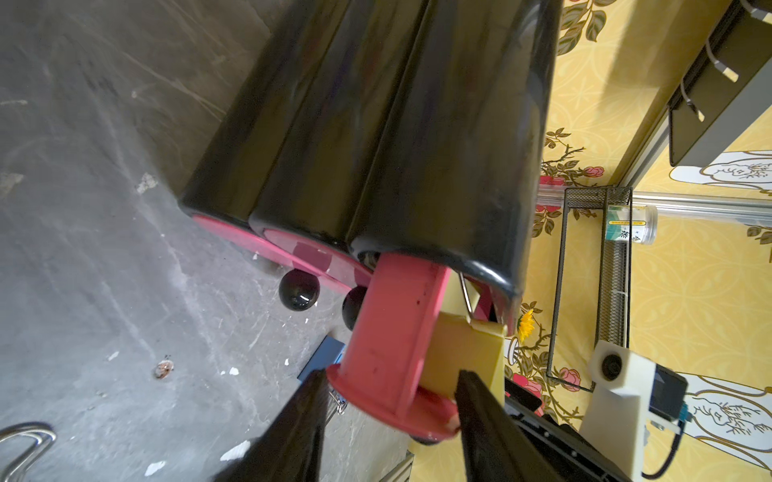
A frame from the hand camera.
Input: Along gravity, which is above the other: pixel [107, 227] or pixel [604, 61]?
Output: pixel [604, 61]
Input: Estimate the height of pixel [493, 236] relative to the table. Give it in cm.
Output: 17.4
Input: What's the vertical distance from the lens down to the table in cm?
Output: 18.4
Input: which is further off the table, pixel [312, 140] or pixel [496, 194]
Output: pixel [496, 194]
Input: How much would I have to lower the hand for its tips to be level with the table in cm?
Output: 14.8
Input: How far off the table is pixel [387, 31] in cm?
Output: 10.7
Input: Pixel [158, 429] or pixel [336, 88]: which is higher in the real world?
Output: pixel [336, 88]
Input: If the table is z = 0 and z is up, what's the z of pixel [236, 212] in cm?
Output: 5.3
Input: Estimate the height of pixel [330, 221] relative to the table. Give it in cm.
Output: 10.9
